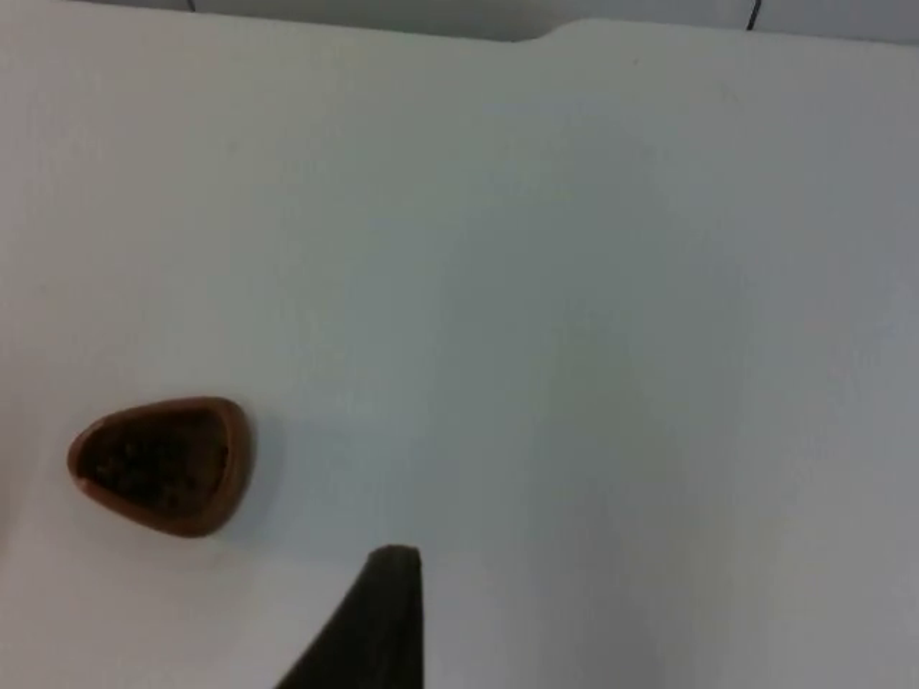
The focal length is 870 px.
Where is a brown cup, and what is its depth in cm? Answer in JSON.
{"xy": [167, 465], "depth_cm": 46.9}
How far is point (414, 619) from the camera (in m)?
0.10
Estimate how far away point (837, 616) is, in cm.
43.2
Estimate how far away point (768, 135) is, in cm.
55.5
